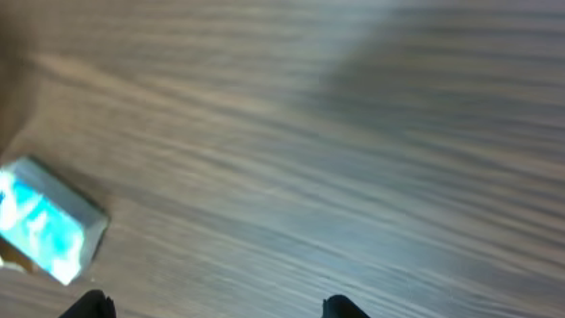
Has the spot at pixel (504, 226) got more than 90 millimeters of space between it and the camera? yep
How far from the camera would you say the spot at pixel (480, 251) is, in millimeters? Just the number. 212
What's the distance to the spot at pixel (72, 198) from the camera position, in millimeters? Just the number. 269
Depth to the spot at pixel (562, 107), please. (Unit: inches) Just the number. 7.1
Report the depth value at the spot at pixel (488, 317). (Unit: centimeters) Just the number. 22.4
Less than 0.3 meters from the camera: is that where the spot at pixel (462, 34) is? yep
